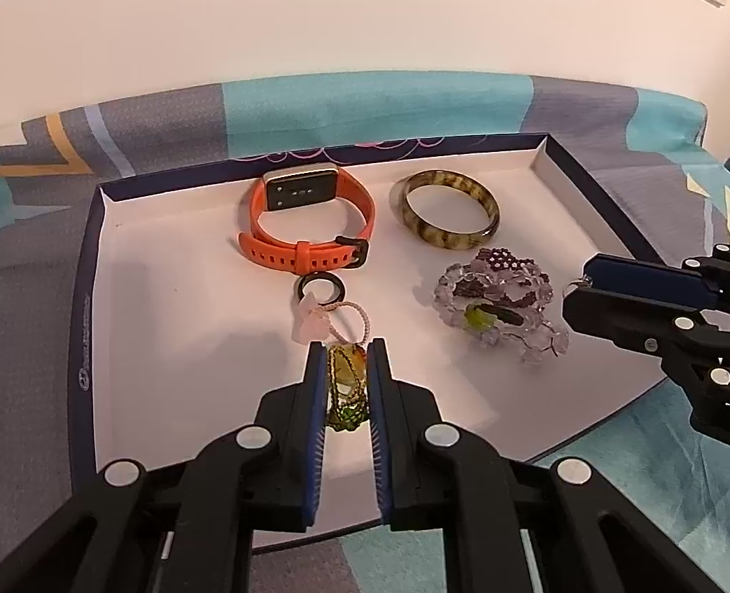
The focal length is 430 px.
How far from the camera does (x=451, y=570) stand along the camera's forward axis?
5.9 cm

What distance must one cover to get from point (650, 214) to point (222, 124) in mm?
328

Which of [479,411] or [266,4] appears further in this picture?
[266,4]

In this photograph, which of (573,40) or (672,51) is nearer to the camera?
(573,40)

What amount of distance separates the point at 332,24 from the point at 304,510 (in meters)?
0.280

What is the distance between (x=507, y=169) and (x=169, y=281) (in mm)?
233

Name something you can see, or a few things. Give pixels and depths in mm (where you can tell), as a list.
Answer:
- mottled brown-and-yellow stone bangle [446, 213]
- small glossy black ring [317, 289]
- small yellow-green beaded pendant [344, 389]
- orange silicone-strapped smartwatch [306, 220]: 231 mm

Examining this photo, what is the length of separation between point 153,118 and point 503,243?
0.754 ft

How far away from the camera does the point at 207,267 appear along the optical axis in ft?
0.669

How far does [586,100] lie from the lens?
1.131 feet

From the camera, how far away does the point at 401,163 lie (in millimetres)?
252

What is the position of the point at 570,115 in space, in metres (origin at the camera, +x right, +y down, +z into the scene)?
(0.199, -0.166, 0.351)

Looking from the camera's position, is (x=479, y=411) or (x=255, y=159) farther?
(x=255, y=159)

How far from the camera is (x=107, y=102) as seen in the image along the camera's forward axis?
219 mm

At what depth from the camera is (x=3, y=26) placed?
0.154m

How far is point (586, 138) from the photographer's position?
37.7 centimetres

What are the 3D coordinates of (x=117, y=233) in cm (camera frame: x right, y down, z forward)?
(-13.4, -3.1, 20.5)

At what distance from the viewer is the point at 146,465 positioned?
0.470 ft
